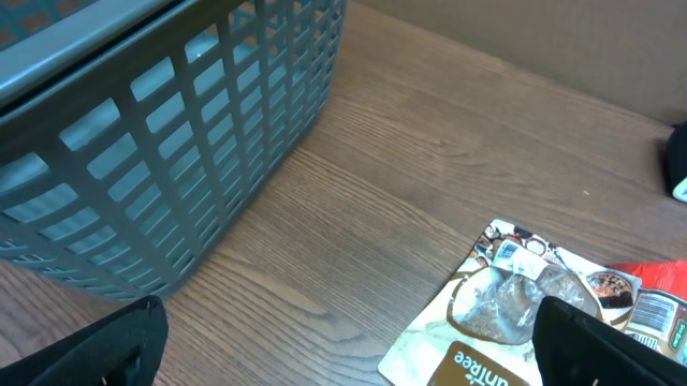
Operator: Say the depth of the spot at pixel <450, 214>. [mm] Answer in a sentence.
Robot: The spot at pixel <450, 214> appears at a camera distance of 421 mm.
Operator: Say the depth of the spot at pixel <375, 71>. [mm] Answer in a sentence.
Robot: The spot at pixel <375, 71> appears at a camera distance of 565 mm.
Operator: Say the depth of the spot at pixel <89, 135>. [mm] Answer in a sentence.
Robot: The spot at pixel <89, 135> appears at a camera distance of 209 mm.
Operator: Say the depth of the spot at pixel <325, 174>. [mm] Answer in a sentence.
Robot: The spot at pixel <325, 174> appears at a camera distance of 440 mm.
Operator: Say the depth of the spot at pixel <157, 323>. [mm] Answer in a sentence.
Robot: The spot at pixel <157, 323> appears at a camera distance of 90 mm.
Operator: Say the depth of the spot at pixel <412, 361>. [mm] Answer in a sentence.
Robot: The spot at pixel <412, 361> appears at a camera distance of 313 mm.
